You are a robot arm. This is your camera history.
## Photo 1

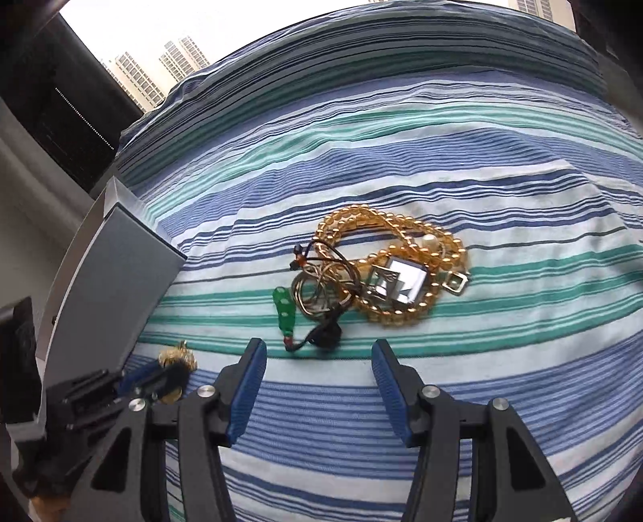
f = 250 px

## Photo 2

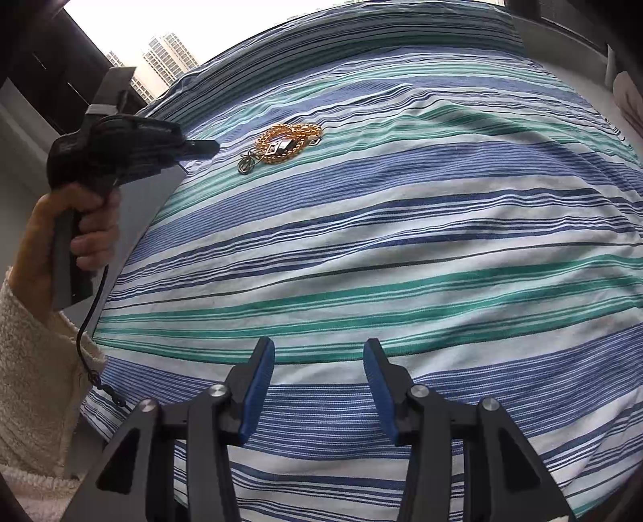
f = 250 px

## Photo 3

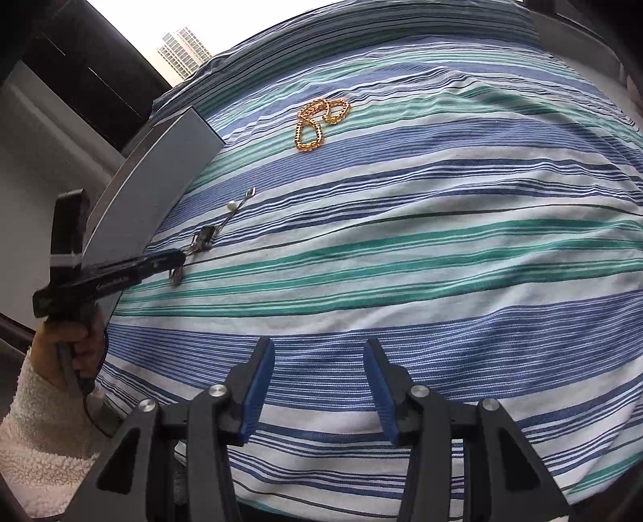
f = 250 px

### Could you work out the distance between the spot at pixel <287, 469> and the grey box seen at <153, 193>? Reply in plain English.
I get 0.390m.

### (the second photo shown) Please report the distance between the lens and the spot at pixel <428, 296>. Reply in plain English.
0.139m or so.

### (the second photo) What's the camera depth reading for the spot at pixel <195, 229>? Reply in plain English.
Roughly 0.266m from the viewpoint.

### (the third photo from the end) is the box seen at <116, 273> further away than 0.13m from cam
Yep

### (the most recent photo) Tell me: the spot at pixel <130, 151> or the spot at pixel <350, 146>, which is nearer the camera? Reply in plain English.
the spot at pixel <350, 146>

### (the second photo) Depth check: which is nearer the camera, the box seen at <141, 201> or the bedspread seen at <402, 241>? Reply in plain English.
The bedspread, I think.

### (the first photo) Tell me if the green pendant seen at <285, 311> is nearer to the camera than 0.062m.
Nope

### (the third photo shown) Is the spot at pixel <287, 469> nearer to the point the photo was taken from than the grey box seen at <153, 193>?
Yep

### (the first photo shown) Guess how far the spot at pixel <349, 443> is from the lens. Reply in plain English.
Estimated at 0.101m.

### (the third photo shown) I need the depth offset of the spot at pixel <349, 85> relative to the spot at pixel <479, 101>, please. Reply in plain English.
by 0.109m

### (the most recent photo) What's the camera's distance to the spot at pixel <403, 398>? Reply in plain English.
It's about 0.073m away.

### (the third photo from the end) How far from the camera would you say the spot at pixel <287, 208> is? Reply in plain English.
Looks like 0.194m.

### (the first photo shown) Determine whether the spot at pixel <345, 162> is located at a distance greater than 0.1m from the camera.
Yep

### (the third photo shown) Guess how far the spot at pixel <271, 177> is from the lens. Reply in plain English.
Close to 0.251m.

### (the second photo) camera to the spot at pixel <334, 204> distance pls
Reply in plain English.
The depth is 0.198m.

